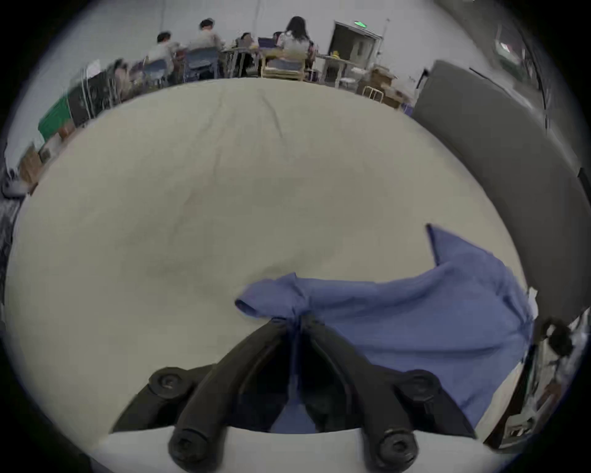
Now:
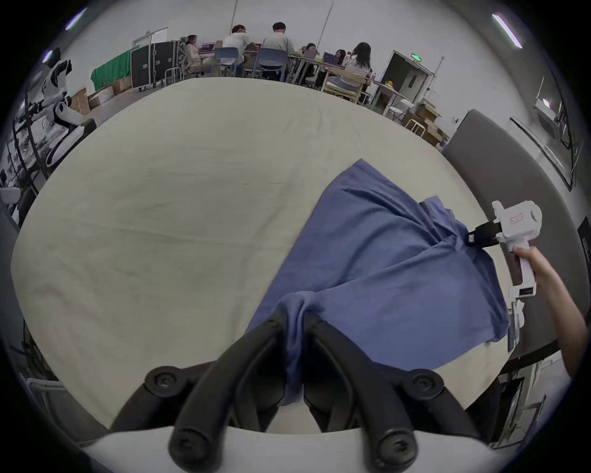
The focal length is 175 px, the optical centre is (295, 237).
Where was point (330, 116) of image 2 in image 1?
[229, 109]
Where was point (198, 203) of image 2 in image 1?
out of view
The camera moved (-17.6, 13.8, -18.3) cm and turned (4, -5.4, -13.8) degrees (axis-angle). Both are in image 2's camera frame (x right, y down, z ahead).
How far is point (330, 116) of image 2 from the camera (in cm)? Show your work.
Same point in image 1: (229, 109)
Lens distortion: too large to triangulate
Depth ≈ 53.4 cm
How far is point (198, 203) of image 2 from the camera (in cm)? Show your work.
Same point in image 1: out of view, so can't triangulate
Depth ≈ 21.4 cm
